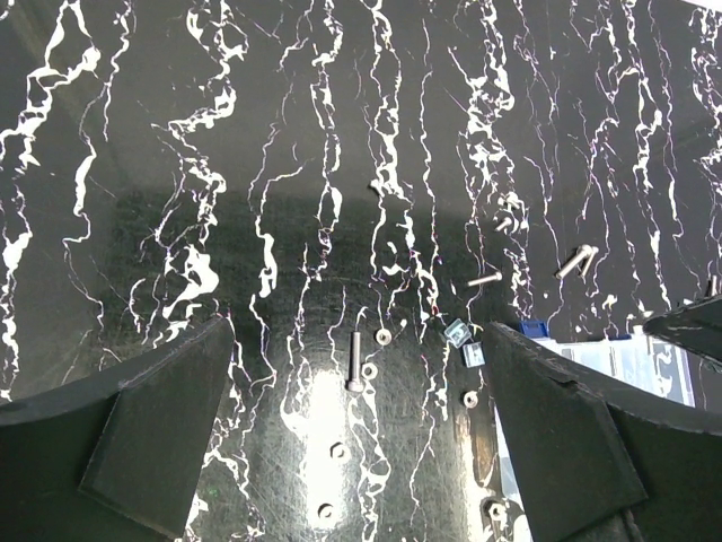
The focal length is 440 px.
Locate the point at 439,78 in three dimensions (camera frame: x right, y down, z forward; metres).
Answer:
(0.078, -0.199, 0.444)

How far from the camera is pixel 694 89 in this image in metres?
0.559

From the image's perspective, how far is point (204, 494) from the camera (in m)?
0.317

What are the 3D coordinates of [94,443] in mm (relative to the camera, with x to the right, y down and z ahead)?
(-46, 28, 74)

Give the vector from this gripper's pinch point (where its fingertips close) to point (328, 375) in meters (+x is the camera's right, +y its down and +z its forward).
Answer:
(-0.026, 0.062, 0.210)

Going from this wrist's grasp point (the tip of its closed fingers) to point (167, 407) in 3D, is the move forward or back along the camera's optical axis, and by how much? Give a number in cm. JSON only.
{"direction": "back", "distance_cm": 4.8}

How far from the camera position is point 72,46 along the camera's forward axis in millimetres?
345

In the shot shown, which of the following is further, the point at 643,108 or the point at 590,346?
the point at 643,108

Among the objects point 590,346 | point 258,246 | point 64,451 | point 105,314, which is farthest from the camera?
point 590,346

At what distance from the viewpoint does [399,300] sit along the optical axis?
15.29 inches

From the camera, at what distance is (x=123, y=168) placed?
340 millimetres

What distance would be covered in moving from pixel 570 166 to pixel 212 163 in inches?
14.47

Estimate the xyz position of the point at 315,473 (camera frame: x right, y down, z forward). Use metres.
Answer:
(-0.037, 0.155, 0.342)

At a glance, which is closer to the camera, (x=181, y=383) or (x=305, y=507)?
(x=181, y=383)

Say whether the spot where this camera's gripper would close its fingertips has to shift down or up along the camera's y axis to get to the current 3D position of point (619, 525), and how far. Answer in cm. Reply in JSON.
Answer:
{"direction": "down", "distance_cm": 2.3}

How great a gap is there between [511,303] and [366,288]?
0.481 feet

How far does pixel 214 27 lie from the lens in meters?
0.383

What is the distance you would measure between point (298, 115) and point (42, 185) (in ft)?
0.679

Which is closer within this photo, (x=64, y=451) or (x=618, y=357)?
(x=64, y=451)

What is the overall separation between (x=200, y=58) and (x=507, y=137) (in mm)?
304

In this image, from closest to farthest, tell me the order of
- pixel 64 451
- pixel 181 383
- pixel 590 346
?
1. pixel 64 451
2. pixel 181 383
3. pixel 590 346

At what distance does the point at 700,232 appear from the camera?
0.516 m

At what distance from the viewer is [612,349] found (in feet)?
1.466

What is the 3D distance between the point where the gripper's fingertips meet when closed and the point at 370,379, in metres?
0.229

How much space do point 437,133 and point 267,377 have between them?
278 mm

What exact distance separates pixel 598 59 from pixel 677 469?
589 mm

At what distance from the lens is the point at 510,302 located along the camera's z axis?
42.2 centimetres
